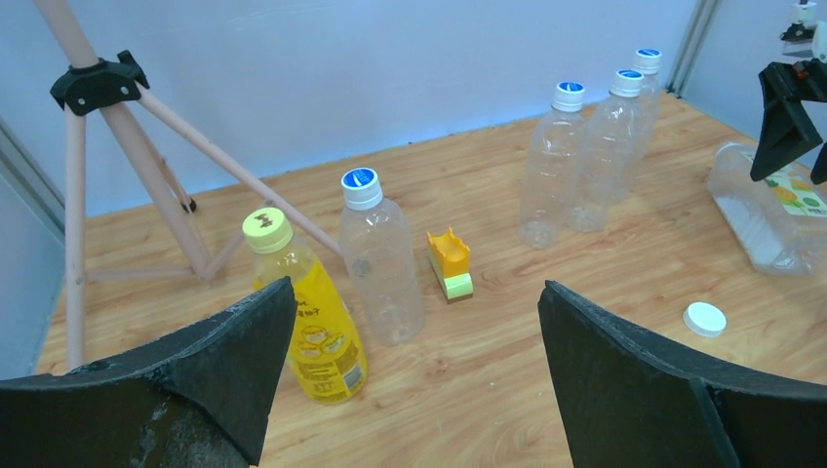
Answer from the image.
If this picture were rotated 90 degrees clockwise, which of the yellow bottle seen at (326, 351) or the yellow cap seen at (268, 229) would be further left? The yellow bottle.
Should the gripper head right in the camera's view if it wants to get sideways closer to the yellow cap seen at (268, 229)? No.
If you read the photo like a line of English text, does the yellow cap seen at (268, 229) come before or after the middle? Before.
